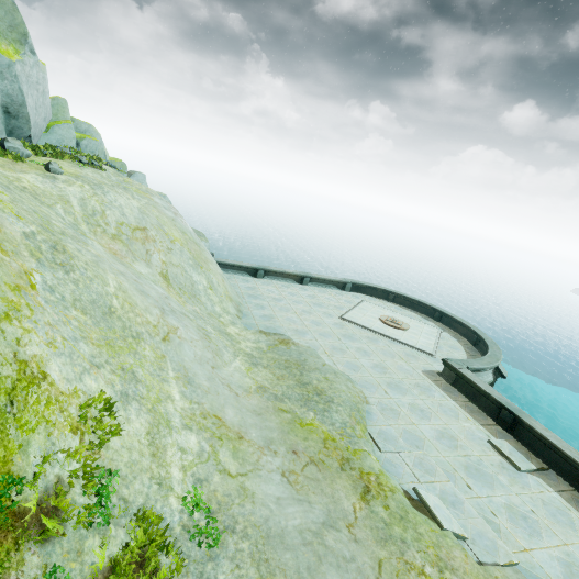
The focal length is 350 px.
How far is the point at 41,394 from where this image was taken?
6003 millimetres

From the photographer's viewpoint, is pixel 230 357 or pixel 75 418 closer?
pixel 75 418

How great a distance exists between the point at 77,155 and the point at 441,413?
2076cm

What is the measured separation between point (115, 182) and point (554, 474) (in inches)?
876

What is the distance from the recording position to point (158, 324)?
34.4 ft

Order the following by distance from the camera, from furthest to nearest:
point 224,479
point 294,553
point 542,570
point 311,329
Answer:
point 311,329 → point 542,570 → point 224,479 → point 294,553

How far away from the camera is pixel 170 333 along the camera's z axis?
10740 mm

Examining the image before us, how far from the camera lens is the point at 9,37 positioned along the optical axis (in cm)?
1493

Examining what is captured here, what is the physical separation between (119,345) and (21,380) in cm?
278

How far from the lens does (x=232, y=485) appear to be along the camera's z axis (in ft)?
26.4

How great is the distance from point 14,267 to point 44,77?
16391mm

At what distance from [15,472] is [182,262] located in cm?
1206

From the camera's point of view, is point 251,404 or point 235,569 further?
point 251,404

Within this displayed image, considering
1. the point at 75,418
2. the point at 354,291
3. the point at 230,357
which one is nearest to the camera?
the point at 75,418

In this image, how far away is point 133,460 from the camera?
23.0 ft

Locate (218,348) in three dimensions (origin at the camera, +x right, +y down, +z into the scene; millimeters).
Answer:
(-2558, 2056, 12479)

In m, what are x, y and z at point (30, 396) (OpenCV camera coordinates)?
(-4.37, 1.77, 5.83)

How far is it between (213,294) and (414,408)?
10.3 metres

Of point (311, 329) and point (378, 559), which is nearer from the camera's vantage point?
point (378, 559)

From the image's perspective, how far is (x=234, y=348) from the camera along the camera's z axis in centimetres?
1364

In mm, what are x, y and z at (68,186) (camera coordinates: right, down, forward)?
(-8740, -4102, 13245)

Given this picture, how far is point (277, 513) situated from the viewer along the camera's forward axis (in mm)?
7811

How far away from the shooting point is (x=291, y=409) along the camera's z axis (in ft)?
37.5
